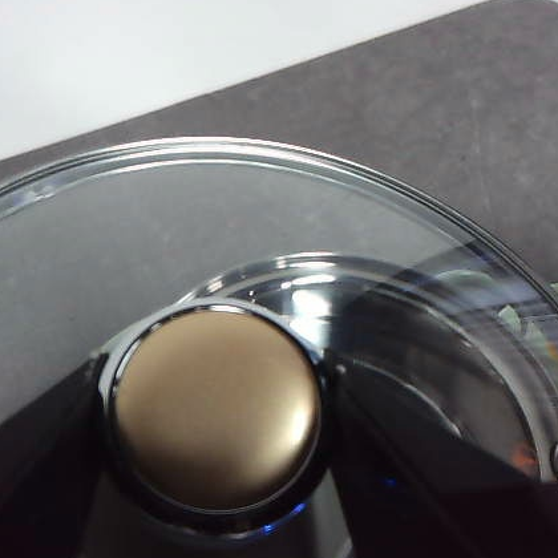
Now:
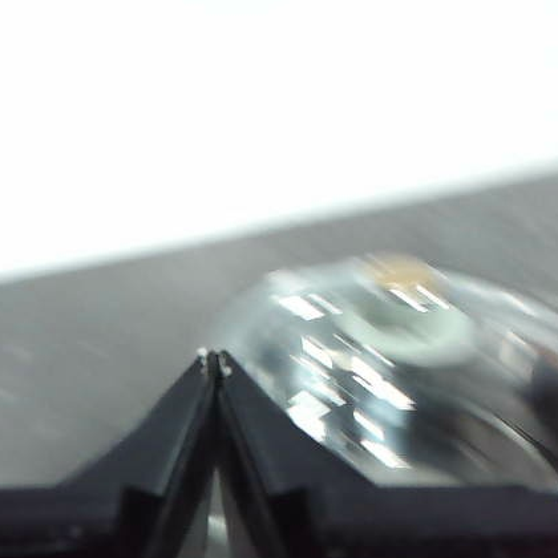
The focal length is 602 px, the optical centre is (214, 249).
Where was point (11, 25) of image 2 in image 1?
out of view
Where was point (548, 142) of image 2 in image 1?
out of view
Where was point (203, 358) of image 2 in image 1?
on the gripper
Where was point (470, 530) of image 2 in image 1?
on the gripper
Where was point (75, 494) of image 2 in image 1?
on the gripper
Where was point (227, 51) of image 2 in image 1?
out of view
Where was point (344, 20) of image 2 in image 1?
out of view
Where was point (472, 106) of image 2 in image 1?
out of view
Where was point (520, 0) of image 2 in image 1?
out of view
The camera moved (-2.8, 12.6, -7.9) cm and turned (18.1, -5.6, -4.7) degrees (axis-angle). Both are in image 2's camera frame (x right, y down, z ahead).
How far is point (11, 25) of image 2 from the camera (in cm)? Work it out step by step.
Same point in image 1: out of view, so can't triangulate
Depth by eye ≈ 70.0 cm
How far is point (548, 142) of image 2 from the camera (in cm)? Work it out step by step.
Same point in image 1: out of view, so can't triangulate
Depth by eye ≈ 99.8 cm
